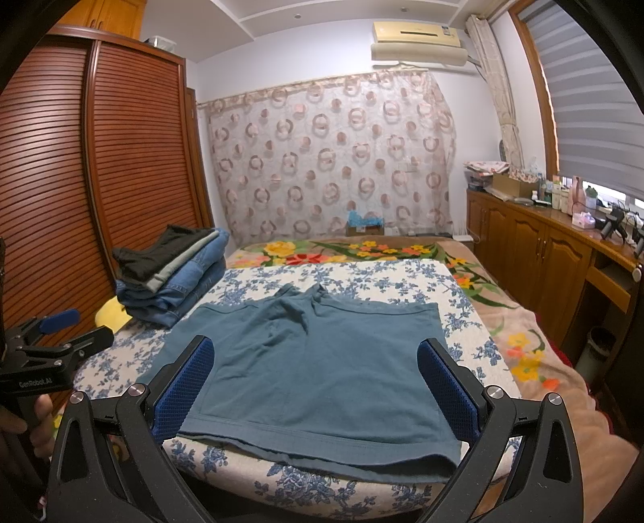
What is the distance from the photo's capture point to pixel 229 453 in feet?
0.599

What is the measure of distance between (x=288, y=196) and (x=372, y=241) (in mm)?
1026

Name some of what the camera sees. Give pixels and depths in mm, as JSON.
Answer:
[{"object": "flowered blanket", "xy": [362, 250], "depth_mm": 1410}]

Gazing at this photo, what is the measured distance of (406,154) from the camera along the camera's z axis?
6.116 ft

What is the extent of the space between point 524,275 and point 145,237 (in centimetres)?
208.3

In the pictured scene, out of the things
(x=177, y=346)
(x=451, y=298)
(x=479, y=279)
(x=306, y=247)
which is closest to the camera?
(x=177, y=346)

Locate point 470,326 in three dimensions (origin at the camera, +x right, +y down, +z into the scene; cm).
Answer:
(22.7, 8.7, 30.7)

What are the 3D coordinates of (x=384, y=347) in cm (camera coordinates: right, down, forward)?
(8.8, 10.3, 29.6)

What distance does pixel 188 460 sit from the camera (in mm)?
171

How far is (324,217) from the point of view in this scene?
87.76 inches

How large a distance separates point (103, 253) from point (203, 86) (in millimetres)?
2125

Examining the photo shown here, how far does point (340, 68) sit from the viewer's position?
65.02 inches

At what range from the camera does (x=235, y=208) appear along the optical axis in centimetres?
231.4

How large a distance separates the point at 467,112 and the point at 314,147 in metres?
1.465

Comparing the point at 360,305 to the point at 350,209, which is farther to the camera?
the point at 350,209

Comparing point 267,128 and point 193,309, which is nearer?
point 193,309

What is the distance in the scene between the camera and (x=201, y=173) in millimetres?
2063

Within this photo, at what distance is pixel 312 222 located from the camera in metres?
2.263
